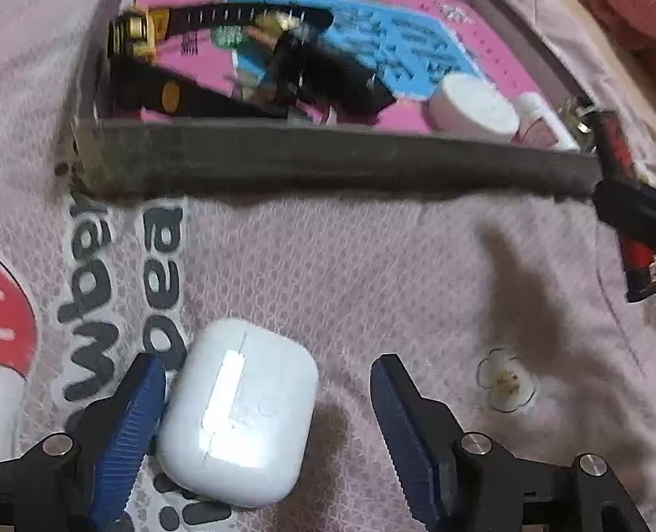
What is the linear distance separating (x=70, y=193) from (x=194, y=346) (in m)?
0.076

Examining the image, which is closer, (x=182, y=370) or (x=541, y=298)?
(x=182, y=370)

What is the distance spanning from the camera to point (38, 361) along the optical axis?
4.15 inches

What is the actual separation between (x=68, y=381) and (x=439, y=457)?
10.6cm

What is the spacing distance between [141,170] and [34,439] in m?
0.098

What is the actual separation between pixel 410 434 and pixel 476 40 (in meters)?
0.307

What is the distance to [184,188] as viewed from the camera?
14.7 cm

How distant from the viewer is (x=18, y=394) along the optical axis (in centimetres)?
9.7

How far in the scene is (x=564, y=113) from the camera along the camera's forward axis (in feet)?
0.708

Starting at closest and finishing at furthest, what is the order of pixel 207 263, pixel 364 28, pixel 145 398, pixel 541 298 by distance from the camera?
pixel 145 398 < pixel 207 263 < pixel 541 298 < pixel 364 28

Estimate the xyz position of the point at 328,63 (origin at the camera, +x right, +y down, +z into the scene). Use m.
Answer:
(0.002, -0.093, 0.177)

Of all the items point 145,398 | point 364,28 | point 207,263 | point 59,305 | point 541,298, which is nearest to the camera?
point 145,398

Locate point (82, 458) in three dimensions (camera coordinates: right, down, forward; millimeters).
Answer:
(-47, 39, 66)

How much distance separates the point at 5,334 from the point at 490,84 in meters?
0.301

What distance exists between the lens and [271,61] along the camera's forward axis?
17.9 cm

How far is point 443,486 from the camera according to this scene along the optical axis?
7.2 cm

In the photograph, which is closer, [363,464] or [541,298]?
[363,464]

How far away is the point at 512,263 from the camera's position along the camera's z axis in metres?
0.184

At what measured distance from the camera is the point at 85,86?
125 millimetres

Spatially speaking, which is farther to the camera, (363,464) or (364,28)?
(364,28)

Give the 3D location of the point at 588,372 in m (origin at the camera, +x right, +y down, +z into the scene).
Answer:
(0.136, 0.054, 0.180)

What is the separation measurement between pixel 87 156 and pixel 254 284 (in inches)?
2.97

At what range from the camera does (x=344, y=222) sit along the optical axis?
16.6 centimetres
